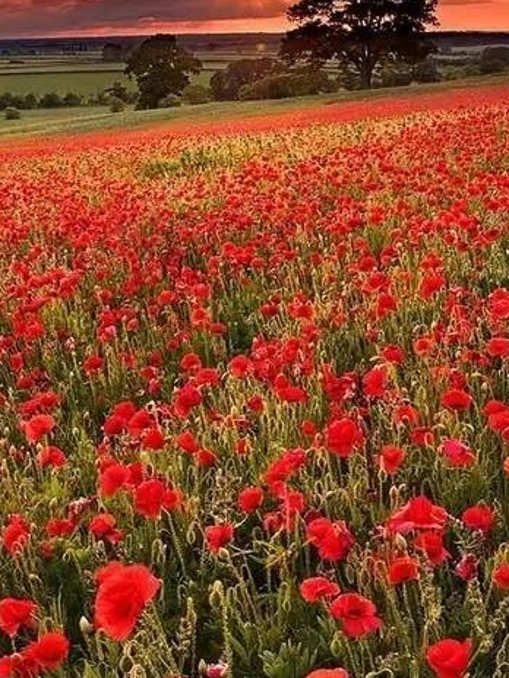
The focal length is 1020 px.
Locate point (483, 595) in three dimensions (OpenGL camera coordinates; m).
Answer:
(0.72, -0.81, -3.21)

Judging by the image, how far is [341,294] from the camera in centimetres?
620

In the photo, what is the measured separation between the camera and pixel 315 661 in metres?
3.03

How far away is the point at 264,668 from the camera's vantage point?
2.92 meters

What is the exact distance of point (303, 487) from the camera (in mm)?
3911

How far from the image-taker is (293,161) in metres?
16.0

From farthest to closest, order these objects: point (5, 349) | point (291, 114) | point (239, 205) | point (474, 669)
point (291, 114), point (239, 205), point (5, 349), point (474, 669)

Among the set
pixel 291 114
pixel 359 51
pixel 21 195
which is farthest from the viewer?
pixel 359 51

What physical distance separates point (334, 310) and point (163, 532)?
8.33 ft

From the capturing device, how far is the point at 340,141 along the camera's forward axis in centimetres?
1955

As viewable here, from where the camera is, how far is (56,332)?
6.78 meters

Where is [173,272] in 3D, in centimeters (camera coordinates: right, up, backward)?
(-66, 54, -837)

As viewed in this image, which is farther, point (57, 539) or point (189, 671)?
point (57, 539)

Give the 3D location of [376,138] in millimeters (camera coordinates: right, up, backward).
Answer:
(2139, 3521, -18080)

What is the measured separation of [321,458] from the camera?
3.92 m

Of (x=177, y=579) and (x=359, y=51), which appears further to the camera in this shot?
(x=359, y=51)

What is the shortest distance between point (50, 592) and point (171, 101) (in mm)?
65982

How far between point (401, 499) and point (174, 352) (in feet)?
9.15

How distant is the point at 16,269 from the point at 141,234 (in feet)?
7.70

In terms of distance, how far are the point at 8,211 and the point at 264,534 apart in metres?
10.1

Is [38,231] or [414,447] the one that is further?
[38,231]

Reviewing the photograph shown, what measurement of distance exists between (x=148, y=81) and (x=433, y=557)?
78114 millimetres

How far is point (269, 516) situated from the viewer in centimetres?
333
